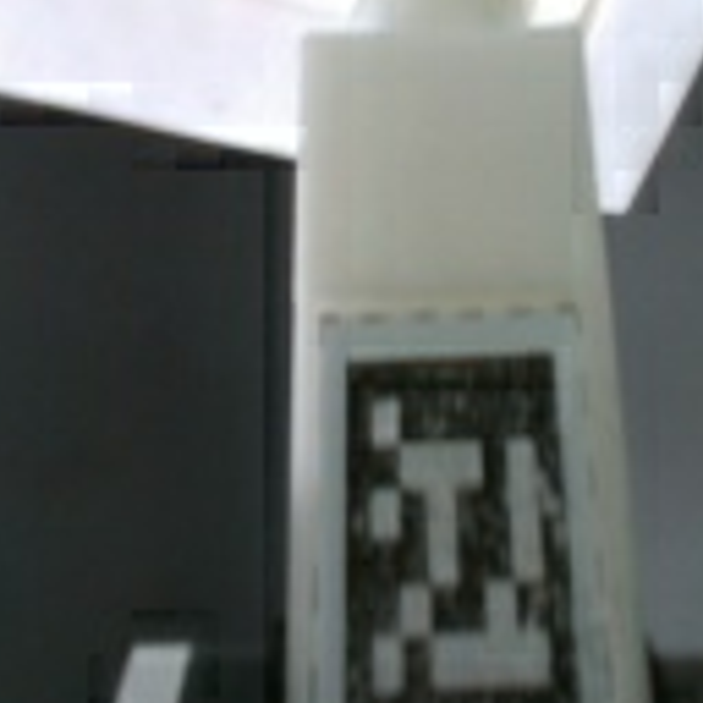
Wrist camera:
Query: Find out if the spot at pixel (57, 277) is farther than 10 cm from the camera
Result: yes
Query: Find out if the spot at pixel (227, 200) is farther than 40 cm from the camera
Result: no
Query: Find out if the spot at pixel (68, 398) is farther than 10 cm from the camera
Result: yes
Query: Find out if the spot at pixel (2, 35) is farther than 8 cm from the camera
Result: yes
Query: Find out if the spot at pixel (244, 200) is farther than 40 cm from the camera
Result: no
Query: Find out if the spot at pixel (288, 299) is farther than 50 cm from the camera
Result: no
